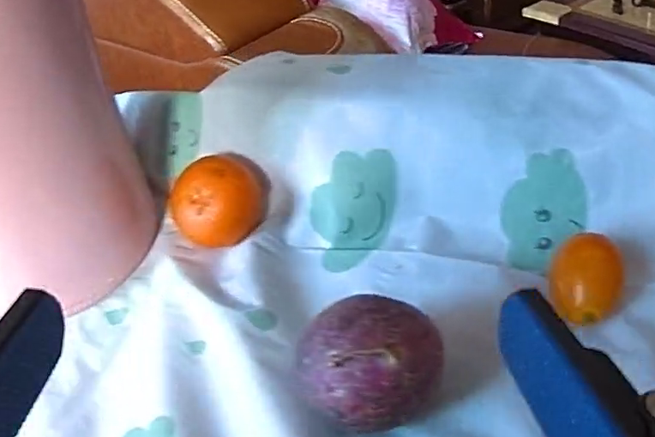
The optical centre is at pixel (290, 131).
**Question:** What is the camera-relative position of the mandarin, in mm, with the axes x forward, y left, z up?
**Answer:** (257, 30, -27)

